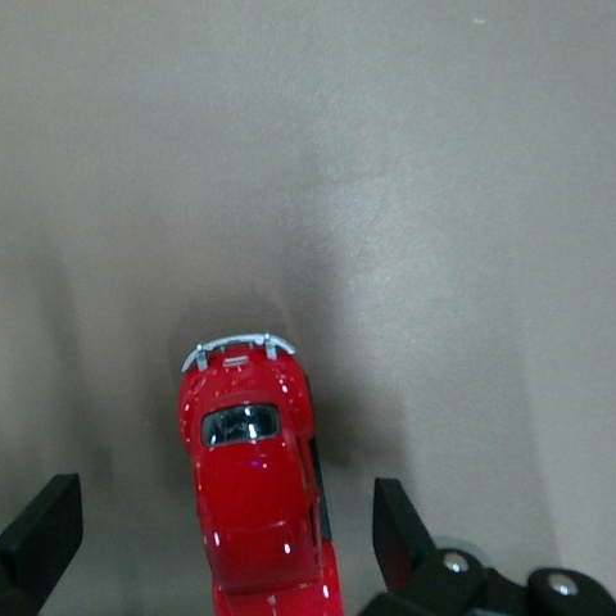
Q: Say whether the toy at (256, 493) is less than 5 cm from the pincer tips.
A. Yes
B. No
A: A. Yes
